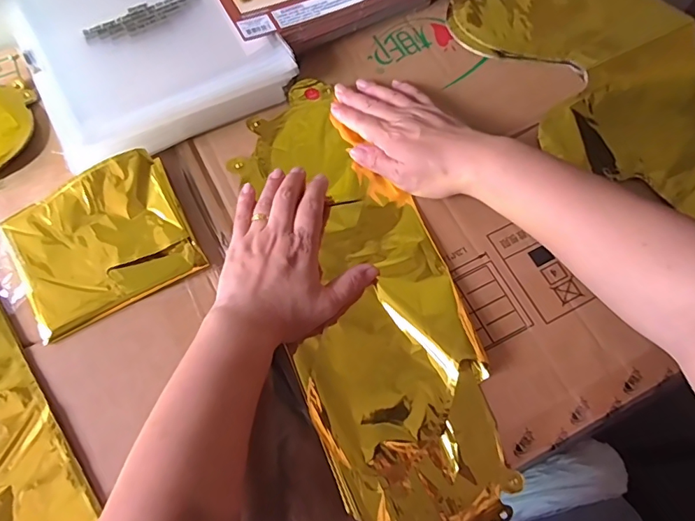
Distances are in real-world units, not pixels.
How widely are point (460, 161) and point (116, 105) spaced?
0.314m

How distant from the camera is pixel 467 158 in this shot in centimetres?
39.2

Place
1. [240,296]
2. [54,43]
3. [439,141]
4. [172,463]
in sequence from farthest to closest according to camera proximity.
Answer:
[54,43]
[439,141]
[240,296]
[172,463]

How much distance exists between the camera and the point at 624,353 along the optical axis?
39.4 cm

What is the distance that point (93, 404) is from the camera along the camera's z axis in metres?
0.361

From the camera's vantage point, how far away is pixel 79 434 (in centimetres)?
35.4

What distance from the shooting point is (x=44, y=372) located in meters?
0.369

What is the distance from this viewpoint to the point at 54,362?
14.61 inches

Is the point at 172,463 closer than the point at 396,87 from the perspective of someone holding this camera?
Yes

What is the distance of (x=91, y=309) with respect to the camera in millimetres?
385

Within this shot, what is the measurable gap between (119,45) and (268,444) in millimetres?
400

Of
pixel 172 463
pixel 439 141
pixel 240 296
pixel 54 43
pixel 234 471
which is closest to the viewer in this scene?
pixel 172 463

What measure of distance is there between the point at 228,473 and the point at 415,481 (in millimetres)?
141

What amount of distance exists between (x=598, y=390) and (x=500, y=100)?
0.288 m

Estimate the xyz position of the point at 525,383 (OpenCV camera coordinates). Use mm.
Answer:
(143, 99, 382)

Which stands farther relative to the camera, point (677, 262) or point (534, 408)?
point (534, 408)

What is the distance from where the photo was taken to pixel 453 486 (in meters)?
0.345

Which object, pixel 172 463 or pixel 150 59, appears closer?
pixel 172 463

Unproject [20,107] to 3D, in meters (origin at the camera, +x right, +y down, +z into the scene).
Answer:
(-0.319, -0.149, 0.465)

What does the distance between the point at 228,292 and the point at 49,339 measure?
15.9cm

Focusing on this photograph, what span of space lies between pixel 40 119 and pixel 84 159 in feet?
0.328

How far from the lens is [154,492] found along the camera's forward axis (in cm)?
24.4

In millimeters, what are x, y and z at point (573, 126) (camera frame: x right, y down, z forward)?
(218, -129, 468)
